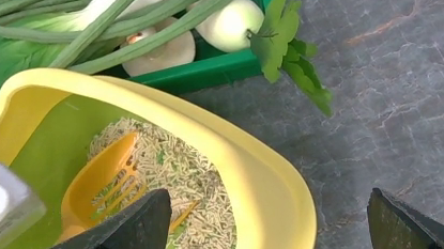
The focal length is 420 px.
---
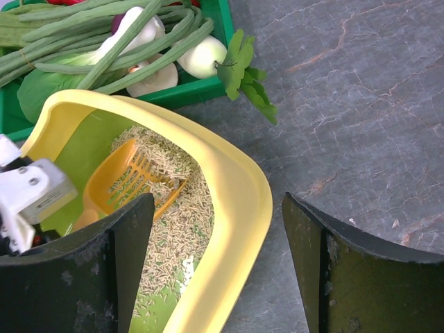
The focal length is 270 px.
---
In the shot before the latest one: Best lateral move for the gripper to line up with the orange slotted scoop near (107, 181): left.
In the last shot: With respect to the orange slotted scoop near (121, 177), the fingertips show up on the right side of the frame.
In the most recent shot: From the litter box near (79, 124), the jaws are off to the right as seen in the photo.
